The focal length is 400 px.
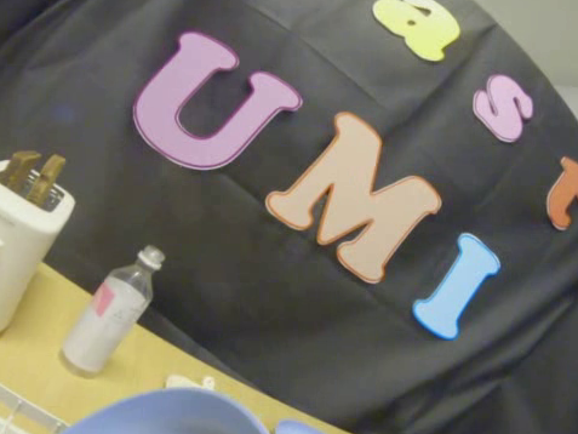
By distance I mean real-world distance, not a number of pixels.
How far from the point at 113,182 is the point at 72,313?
36.0cm

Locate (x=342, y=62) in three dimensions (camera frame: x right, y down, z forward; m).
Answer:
(0.129, -0.446, 0.912)

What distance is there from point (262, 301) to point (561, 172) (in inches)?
42.83

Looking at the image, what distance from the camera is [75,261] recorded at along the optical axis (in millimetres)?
762

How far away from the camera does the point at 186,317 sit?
31.78 inches

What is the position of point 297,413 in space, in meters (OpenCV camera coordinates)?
(0.018, 0.449, 0.703)

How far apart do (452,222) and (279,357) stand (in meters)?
0.585

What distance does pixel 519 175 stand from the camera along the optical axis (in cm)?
104.7

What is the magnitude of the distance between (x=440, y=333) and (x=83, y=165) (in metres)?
0.977

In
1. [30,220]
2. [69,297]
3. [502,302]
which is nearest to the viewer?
[30,220]

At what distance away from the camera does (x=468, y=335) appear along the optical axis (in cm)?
94.7

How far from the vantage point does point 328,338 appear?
88.1 cm

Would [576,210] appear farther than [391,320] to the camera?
Yes

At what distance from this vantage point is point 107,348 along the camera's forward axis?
419mm

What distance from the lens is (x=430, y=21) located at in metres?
0.989

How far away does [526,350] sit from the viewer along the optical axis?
101.9cm

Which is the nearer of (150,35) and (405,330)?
(150,35)
